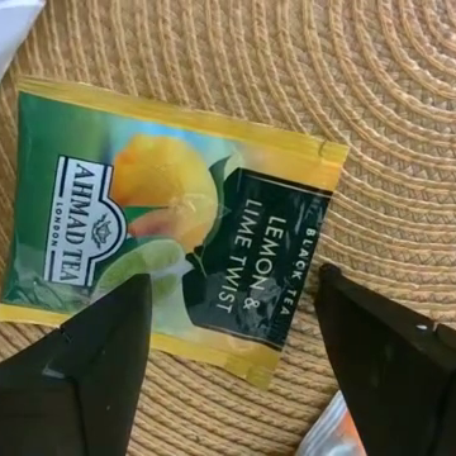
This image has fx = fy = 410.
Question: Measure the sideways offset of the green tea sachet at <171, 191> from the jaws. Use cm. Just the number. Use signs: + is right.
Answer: -1.8

